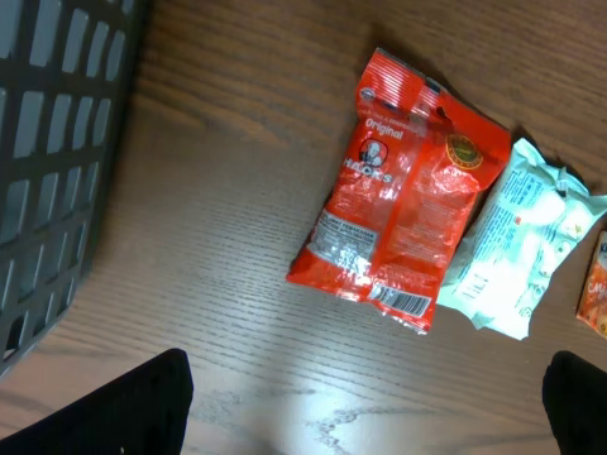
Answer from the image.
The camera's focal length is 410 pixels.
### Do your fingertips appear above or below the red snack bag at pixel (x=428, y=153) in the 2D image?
Below.

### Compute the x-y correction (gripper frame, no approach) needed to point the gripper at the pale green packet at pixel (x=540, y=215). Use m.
0.12 meters right, 0.04 meters down.

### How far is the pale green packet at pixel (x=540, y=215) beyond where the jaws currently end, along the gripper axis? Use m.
0.19 meters.

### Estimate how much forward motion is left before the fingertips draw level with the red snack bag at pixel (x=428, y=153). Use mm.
183 millimeters.

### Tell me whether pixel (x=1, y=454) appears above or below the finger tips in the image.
Below.

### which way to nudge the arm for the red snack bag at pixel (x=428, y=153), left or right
Right.

